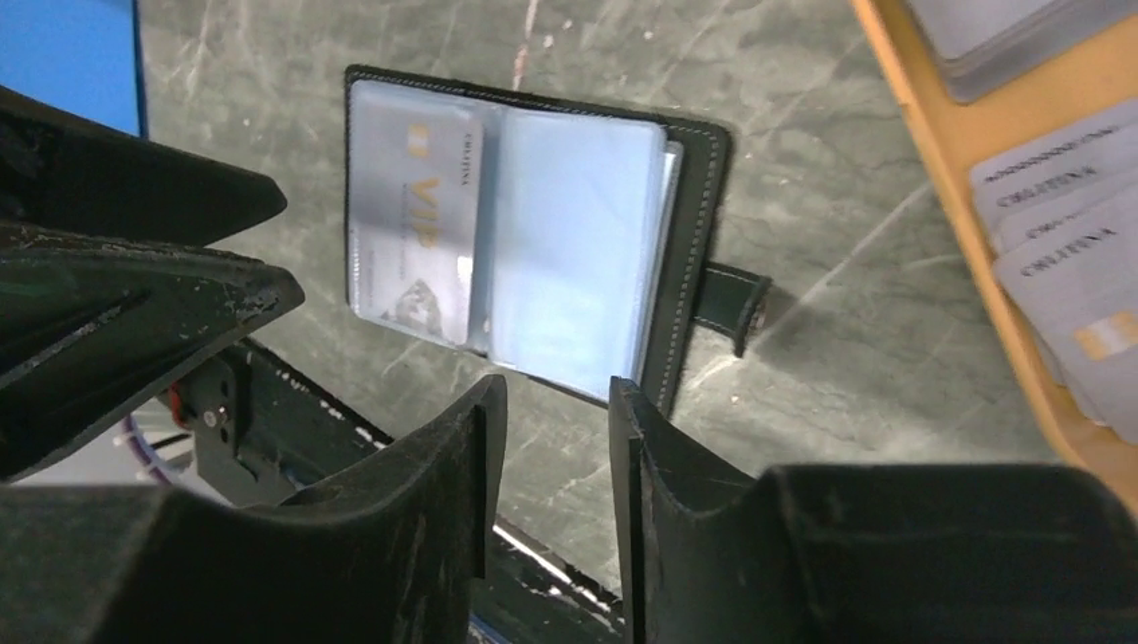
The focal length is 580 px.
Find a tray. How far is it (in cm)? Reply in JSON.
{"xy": [961, 133], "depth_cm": 14.1}
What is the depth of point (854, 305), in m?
0.17
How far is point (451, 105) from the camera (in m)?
0.20
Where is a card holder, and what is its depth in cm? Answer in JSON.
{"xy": [532, 201], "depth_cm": 20.1}
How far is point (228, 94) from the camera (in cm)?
28.3
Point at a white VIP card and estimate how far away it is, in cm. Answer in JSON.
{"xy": [412, 140], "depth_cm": 21.5}
